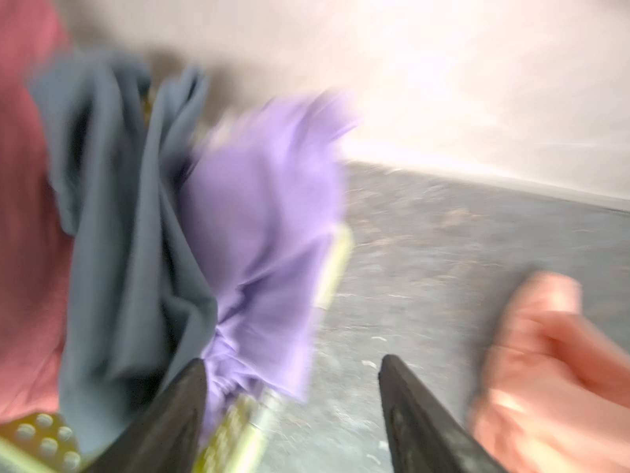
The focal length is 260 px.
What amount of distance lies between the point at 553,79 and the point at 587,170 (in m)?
0.281

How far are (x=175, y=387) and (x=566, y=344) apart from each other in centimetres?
41.2

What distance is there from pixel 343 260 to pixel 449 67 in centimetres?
22.6

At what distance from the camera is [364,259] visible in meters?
0.323

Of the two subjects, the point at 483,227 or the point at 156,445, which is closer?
the point at 156,445

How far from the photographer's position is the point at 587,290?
0.431 metres

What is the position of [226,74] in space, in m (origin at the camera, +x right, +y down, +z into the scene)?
(-0.098, -0.168, 0.280)

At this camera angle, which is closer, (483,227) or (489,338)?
(489,338)

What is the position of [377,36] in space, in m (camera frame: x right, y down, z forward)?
(0.060, -0.181, 0.254)

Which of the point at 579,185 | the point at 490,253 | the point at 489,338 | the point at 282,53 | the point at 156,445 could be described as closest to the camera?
the point at 156,445

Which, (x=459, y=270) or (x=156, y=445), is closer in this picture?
(x=156, y=445)

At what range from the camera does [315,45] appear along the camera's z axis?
258 mm

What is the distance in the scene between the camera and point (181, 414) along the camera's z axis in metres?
0.074

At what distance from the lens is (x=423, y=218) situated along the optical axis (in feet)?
1.211

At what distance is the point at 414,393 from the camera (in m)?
0.075

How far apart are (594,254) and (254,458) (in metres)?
0.569

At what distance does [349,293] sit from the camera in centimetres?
30.4

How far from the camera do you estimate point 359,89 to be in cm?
30.9

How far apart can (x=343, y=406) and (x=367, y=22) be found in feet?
1.122

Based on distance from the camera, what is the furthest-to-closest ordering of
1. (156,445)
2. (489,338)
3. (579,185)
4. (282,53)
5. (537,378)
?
(579,185) → (489,338) → (537,378) → (282,53) → (156,445)

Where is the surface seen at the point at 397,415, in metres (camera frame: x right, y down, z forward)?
(0.025, 0.052, 0.086)

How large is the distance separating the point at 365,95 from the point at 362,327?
9.93 inches

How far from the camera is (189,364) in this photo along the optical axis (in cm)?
8.5
